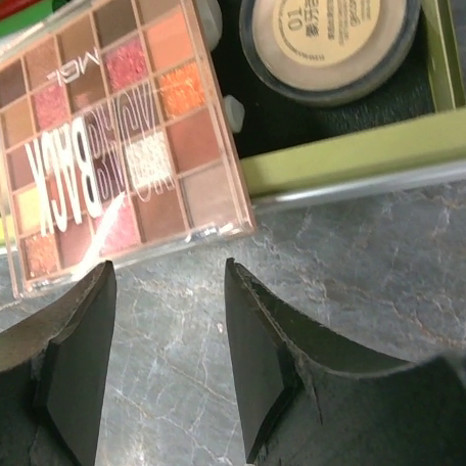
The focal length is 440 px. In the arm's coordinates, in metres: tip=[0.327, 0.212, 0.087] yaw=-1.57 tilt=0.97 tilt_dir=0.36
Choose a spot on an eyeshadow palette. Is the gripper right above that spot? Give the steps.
Eyeshadow palette: at (123, 190)
Going straight down, the gripper lands at: (241, 255)
Offset right in the picture ≈ -0.018 m
Offset up in the picture ≈ 0.028 m
Picture right, in the arm's axes = (cos(yaw), sin(yaw)) = (cos(-1.57), sin(-1.57)) = (0.001, -1.000)
Picture up, in the arm's axes = (-sin(yaw), cos(yaw)) = (1.000, 0.001)
Move = offset right * picture right + offset up * picture up = -0.018 * (0.001, -1.000) + 0.028 * (1.000, 0.001) = (0.028, 0.018) m
Target = tip + move = (0.327, 0.212) + (0.028, 0.018) = (0.355, 0.230) m
Distance to move = sqrt(0.028^2 + 0.018^2) = 0.033 m
Lined up (within 0.02 m)? 0.033 >= 0.02, so no
